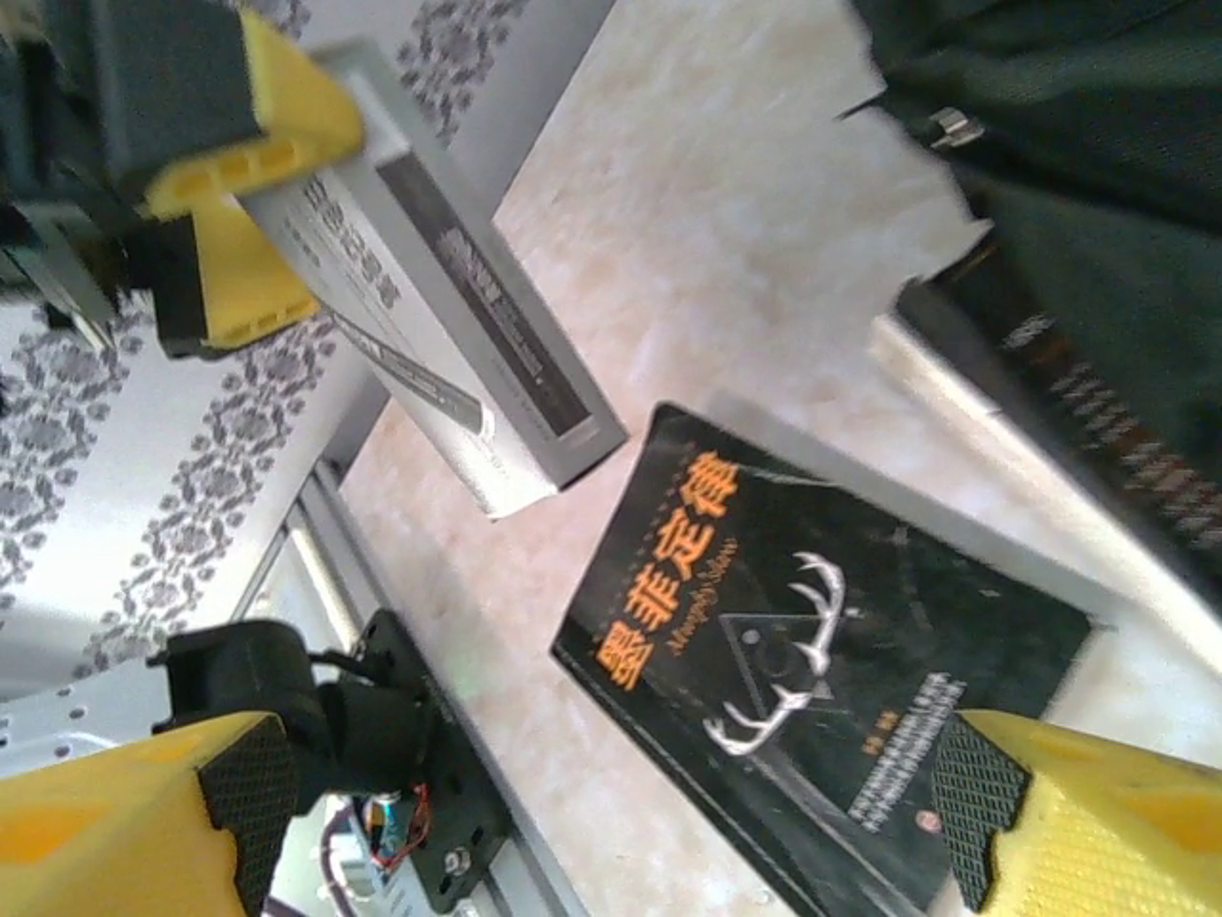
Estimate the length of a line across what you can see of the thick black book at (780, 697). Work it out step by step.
Physical span ~ 14.2 cm
Opposite edges: (715, 822), (879, 509)
Span in the image = sqrt((879 - 715)**2 + (822 - 509)**2) = 353 px
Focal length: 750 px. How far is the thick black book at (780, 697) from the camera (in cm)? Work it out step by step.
Distance = focal length * physical span / span in the image = 750 * 14.2 / 353 = 30.2 cm
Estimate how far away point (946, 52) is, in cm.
21.5
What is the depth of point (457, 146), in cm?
62.8
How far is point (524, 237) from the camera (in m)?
0.564
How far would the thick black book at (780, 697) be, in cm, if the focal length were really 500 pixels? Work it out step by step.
Distance = focal length * physical span / span in the image = 500 * 14.2 / 353 = 20.1 cm
